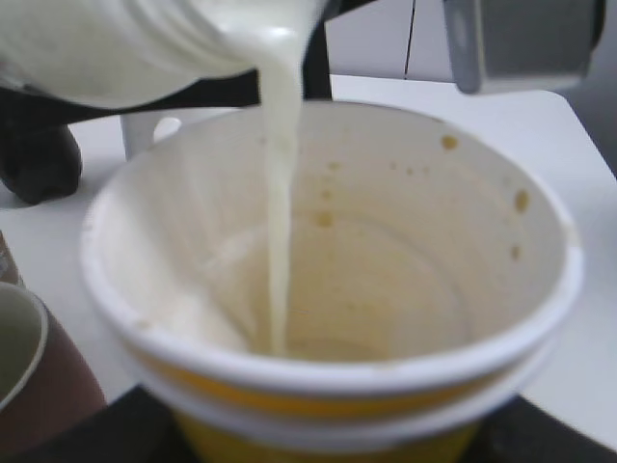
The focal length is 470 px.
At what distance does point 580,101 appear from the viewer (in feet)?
2.034

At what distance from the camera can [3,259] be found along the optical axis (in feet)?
0.798

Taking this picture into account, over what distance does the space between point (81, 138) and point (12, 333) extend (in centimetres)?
32.0

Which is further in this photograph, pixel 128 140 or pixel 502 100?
pixel 502 100

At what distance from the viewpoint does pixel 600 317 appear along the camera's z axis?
0.294 metres

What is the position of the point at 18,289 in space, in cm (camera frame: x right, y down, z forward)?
(-10.9, 2.8, 17.9)

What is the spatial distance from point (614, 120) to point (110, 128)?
0.613 meters

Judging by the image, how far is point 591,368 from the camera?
263 millimetres

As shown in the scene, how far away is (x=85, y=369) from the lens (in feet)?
0.592

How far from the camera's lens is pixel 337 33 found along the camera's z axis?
26.41 inches

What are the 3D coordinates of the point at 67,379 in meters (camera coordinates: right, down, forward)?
(-0.084, 0.057, 0.166)

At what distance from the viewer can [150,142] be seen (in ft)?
1.105

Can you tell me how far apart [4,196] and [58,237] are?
86 mm

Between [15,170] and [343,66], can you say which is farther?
[343,66]

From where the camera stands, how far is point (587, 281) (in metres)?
0.322

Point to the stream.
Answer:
(277, 193)

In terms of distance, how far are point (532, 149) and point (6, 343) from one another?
0.462 metres

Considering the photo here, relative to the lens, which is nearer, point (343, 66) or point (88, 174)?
point (88, 174)
